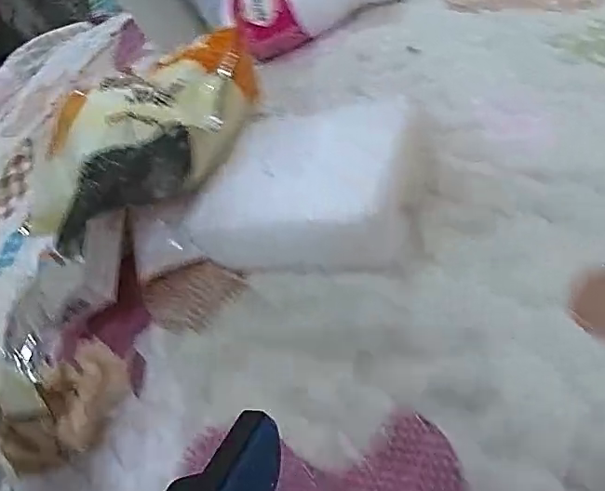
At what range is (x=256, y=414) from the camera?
0.11m

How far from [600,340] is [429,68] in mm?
163

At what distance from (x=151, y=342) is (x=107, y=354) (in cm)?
2.1

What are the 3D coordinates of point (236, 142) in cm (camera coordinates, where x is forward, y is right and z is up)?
(22.4, -2.7, 4.0)

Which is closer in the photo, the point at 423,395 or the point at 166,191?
the point at 423,395

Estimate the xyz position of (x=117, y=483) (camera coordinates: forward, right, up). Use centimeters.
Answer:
(20.1, -7.5, -8.8)

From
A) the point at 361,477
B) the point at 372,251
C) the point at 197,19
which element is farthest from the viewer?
the point at 197,19

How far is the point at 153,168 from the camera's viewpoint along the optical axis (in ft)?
0.66

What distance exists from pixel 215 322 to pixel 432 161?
0.342 feet

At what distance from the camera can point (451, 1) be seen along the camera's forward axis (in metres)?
0.29

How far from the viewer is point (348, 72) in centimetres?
29.0

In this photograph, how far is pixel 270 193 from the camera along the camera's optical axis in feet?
0.65

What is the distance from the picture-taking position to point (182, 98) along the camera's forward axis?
203 mm

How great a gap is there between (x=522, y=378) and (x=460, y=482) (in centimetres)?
3.3

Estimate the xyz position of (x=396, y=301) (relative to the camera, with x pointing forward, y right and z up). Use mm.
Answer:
(184, 30, -18)

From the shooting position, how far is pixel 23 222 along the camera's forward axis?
414mm

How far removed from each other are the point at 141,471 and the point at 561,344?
15.4 centimetres

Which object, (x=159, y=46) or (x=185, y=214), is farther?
(x=159, y=46)

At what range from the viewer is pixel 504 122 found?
0.21 metres

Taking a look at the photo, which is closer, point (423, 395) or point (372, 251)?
point (423, 395)

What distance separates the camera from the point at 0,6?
84.06 inches

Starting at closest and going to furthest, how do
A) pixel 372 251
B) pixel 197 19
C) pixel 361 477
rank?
1. pixel 361 477
2. pixel 372 251
3. pixel 197 19
